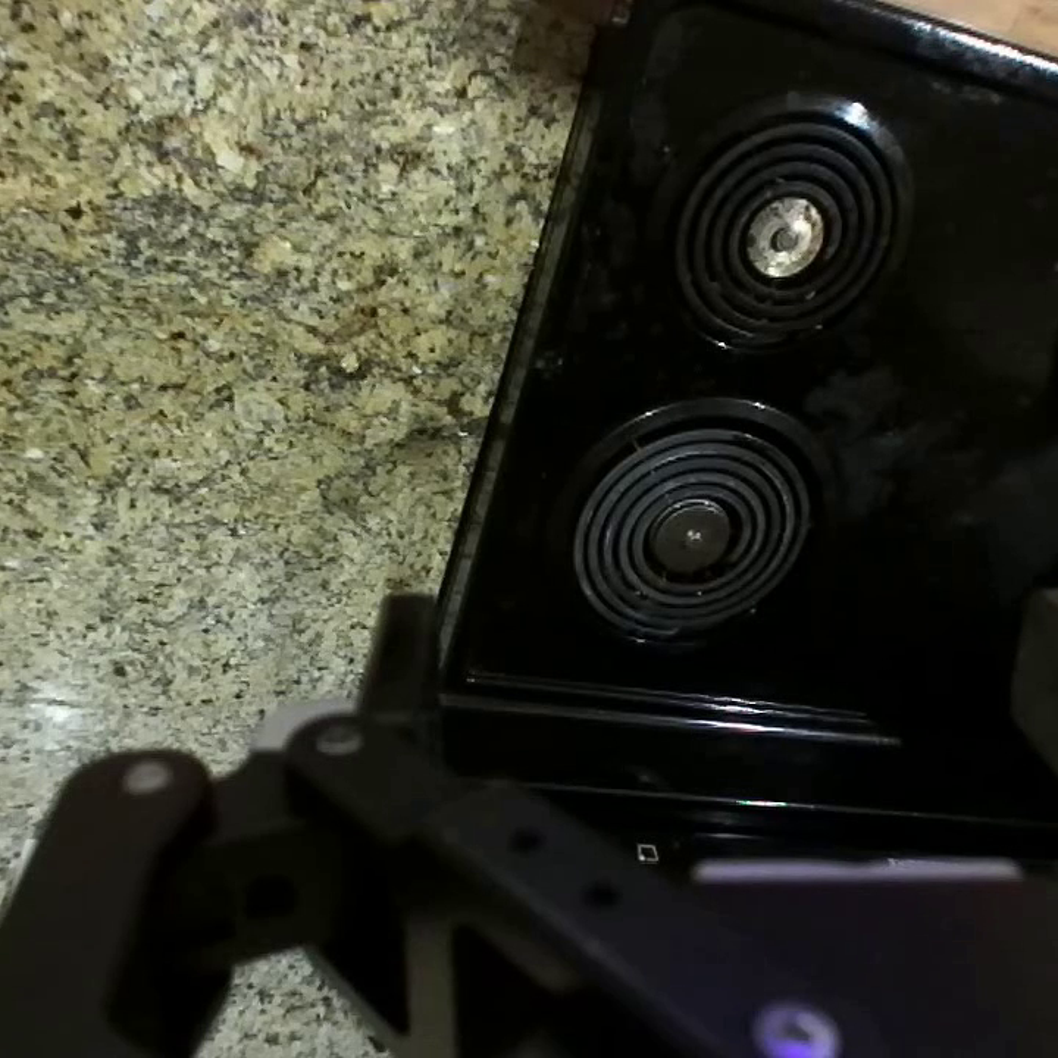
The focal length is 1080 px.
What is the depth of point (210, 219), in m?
0.699
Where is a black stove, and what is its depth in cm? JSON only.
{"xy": [898, 222], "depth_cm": 71.1}
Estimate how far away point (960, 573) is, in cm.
89.4
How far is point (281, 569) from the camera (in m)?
0.855
